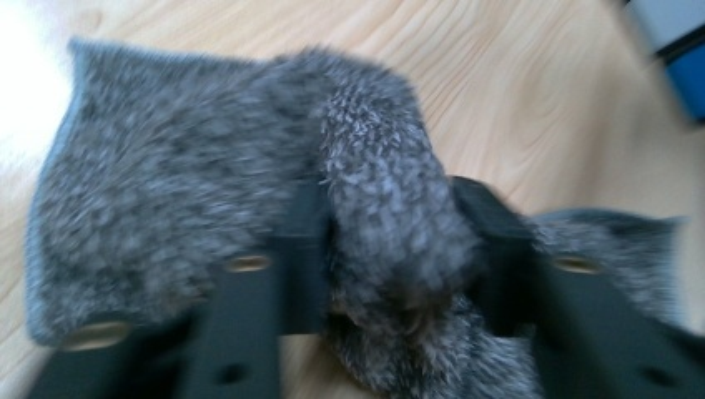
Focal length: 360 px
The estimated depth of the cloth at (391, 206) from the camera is 3.3 inches.
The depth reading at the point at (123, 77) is 6.3 inches.
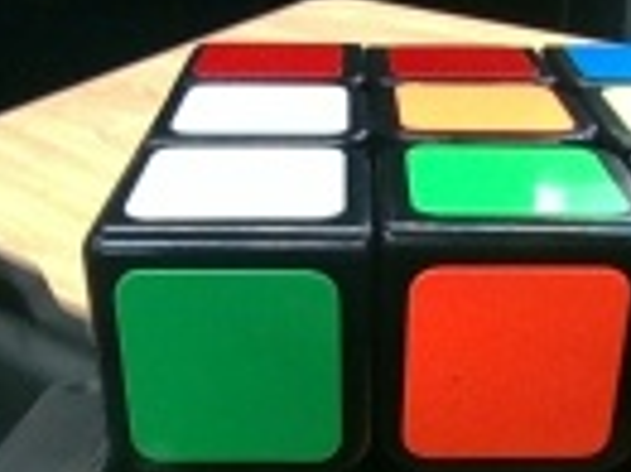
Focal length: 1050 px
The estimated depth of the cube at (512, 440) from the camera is 3.0 inches.
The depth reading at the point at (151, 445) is 3.0 inches.
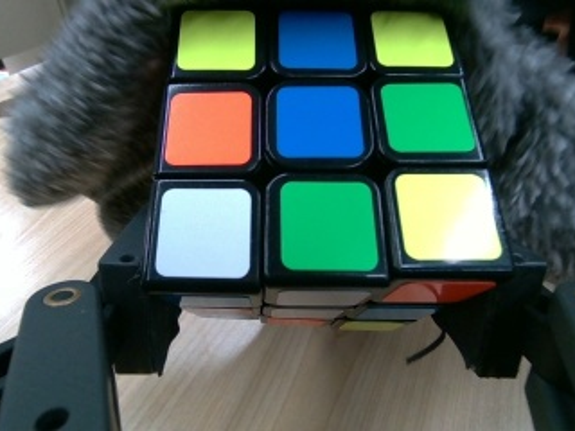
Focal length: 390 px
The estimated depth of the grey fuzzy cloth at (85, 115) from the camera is 4.2 inches.
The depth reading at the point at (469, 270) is 2.7 inches.
